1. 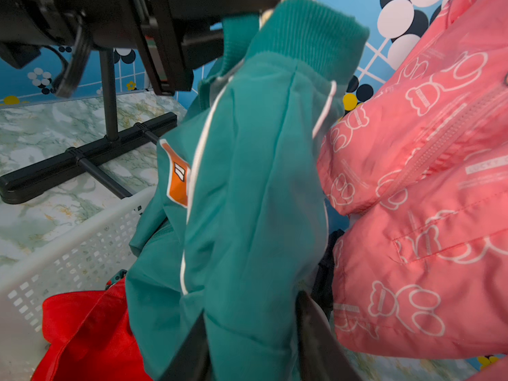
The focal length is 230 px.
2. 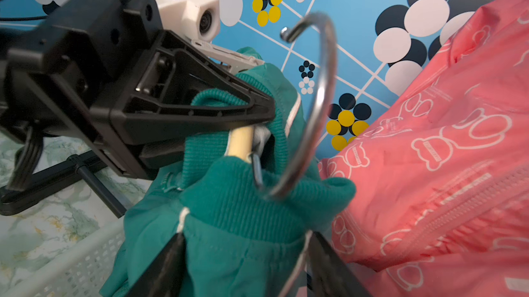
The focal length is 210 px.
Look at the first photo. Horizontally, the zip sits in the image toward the right.
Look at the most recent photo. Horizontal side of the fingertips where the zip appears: right
